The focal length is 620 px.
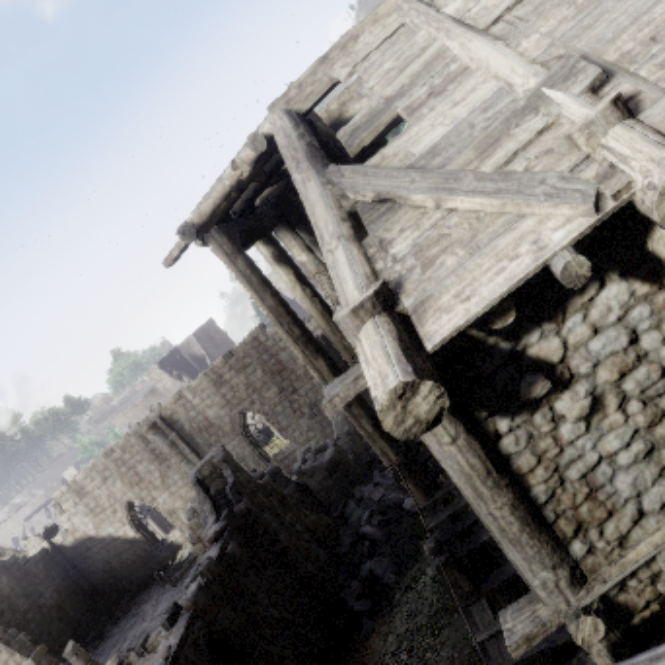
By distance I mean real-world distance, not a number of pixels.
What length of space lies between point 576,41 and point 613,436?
3.83 meters

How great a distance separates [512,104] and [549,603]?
4.80 meters

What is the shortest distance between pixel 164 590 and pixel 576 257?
3271 cm

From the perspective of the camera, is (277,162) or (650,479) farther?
(277,162)

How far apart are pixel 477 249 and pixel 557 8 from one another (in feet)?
10.7

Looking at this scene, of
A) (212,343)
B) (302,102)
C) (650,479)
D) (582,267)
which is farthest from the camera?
(212,343)

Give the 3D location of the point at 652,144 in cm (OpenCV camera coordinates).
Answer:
(232, -137, 420)

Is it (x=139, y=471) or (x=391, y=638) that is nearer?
(x=391, y=638)

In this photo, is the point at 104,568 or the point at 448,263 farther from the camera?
the point at 104,568

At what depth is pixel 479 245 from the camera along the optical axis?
508 centimetres

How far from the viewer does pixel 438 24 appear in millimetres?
7651

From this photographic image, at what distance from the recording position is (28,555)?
37.4 metres

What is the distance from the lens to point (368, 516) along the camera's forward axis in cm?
1958

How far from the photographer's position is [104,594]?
37217 millimetres

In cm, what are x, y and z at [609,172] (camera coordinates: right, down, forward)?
(213, -124, 449)

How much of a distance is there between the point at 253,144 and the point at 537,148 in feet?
18.3

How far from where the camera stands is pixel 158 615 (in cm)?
3008

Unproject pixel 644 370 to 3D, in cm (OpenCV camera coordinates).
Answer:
(275, 33, 519)

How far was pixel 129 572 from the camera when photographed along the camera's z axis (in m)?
36.7

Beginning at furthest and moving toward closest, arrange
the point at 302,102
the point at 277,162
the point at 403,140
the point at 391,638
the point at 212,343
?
1. the point at 212,343
2. the point at 391,638
3. the point at 277,162
4. the point at 302,102
5. the point at 403,140

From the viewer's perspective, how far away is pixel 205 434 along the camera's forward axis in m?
33.7

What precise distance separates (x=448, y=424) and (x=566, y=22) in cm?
430

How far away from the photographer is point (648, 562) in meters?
5.53
